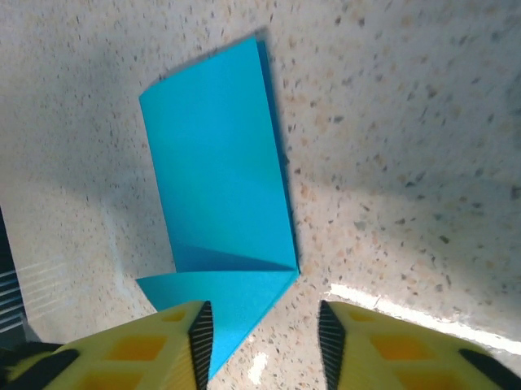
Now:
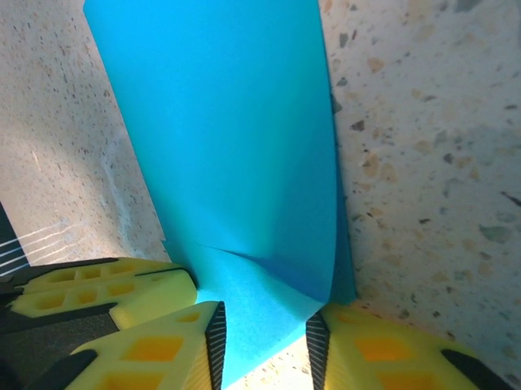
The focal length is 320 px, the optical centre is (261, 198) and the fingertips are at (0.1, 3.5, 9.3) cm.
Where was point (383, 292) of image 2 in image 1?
[314, 268]
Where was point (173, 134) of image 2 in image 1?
[191, 175]
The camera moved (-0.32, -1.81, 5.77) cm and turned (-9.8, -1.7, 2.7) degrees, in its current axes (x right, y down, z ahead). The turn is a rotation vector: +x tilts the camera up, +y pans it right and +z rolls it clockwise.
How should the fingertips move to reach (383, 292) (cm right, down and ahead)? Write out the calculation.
Match in image 1: (314, 268)
Lens distortion: small
Corrected for the turn = (314, 268) rotated by (9.8, 1.7, -2.7) degrees = (324, 210)
Parallax in y = 210 − 292 = -82 px
Pixels from centre = 210 − 198 = 12 px
Depth = (focal length × move down − pixels from centre × move ahead) / parallax = (320 × (-1.81) − 12 × 5.77) / (-82) = (-579.2 − 69.24) / (-82) = -648.44 / (-82) = 7.9 cm
Right of the camera = (x − centre x) × depth / focal length = (383 − 261) × 7.9 / 320 = 3.0 cm
Down from the camera = (y − centre y) × depth / focal length = (292 − 198) × 7.9 / 320 = 2.3 cm
From the fingertips = (right, down, depth) − fingertips = (3.0, 2.3, 7.9) − (0.1, 3.5, 9.3) = (2.9, -1.2, -1.4) cm
Would the fingertips close on that exact spot? maybe
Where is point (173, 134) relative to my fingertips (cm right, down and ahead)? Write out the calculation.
Match in image 1: (191, 175)
Lens distortion: small
Corrected for the turn = (191, 175) rotated by (9.8, 1.7, -2.7) degrees = (197, 122)
Parallax in x = 197 − 173 = 24 px
Pixels from centre = 197 − 261 = -64 px
Depth = (focal length × move right − pixels from centre × move ahead) / parallax = (320 × (-0.32) − (-64) × 5.77) / 24 = (-102.4 − (-369.28)) / 24 = 266.88 / 24 = 11.1 cm
Right of the camera = (x − centre x) × depth / focal length = (173 − 261) × 11.1 / 320 = -3.1 cm
Down from the camera = (y − centre y) × depth / focal length = (134 − 198) × 11.1 / 320 = -2.2 cm
From the fingertips = (right, down, depth) − fingertips = (-3.1, -2.2, 11.1) − (0.1, 3.5, 9.3) = (-3.2, -5.7, 1.8) cm
Would the fingertips close on that exact spot? no
